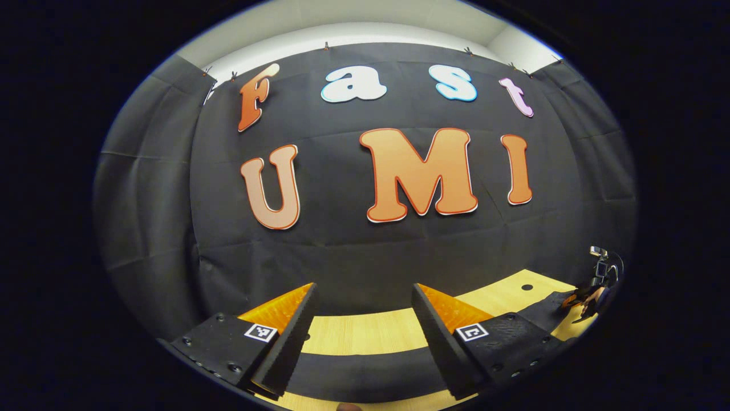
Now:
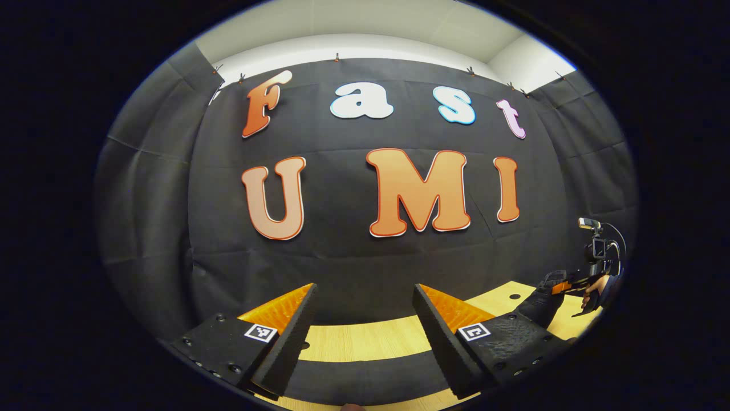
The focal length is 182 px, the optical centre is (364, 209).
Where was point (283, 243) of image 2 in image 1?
[283, 232]
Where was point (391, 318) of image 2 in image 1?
[394, 308]
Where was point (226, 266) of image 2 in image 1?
[231, 258]
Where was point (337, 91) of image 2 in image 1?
[328, 77]
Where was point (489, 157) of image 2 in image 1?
[495, 134]
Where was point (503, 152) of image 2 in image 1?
[511, 129]
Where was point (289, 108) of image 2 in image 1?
[280, 99]
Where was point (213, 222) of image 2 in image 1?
[216, 217]
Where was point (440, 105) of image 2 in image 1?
[437, 83]
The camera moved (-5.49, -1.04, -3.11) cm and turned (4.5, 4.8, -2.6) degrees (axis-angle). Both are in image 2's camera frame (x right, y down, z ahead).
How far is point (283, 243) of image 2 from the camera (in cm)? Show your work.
Match in image 1: (283, 232)
Lens distortion: too large to triangulate
Depth by eye ≈ 59.1 cm
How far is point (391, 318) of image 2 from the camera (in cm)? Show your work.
Match in image 1: (394, 308)
Lens distortion: too large to triangulate
Depth by eye ≈ 58.6 cm
